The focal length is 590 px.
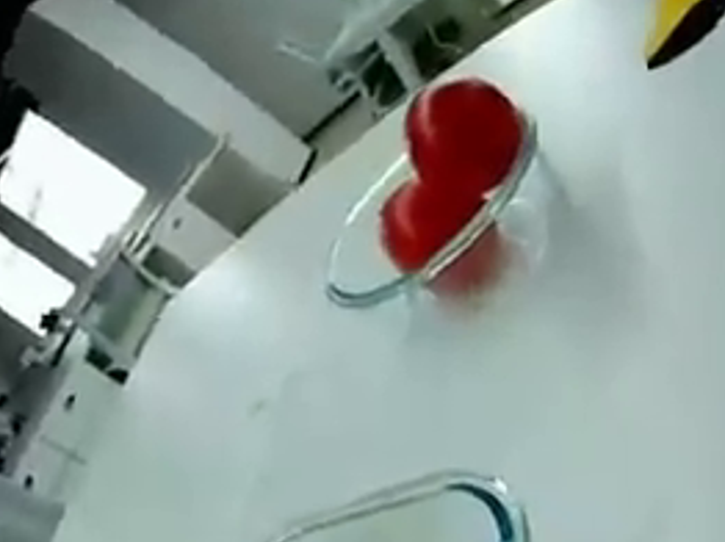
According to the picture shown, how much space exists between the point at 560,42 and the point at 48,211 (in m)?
6.214

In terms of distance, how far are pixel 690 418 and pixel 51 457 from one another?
232.1 centimetres

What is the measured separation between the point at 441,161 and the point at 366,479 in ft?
0.596

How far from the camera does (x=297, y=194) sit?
2.942 feet

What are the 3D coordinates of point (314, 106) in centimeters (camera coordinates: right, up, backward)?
(-38.0, 140.5, -481.6)

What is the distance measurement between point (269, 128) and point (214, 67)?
1035mm

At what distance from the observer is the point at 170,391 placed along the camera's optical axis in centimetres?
74.8

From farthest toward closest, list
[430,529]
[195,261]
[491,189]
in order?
[195,261] > [491,189] > [430,529]

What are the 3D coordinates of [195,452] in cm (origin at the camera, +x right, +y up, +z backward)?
(-16.6, -17.6, -54.1)

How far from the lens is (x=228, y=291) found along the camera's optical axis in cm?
83.7

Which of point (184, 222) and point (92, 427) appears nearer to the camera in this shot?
point (92, 427)

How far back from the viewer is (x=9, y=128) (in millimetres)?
4988

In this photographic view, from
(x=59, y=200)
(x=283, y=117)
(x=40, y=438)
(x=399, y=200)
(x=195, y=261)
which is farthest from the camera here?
(x=59, y=200)

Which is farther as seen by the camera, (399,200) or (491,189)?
(399,200)

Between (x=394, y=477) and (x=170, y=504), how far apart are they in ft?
1.010

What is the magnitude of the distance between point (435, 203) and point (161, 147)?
4083 millimetres

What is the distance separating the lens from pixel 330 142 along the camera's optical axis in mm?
4276

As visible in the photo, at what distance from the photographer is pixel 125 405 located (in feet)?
3.040

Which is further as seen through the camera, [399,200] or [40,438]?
[40,438]

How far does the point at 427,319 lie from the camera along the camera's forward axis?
384 millimetres

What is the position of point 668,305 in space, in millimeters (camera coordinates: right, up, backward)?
(138, -9, -241)

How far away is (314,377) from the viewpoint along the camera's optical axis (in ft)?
1.485

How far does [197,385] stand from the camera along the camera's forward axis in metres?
0.671
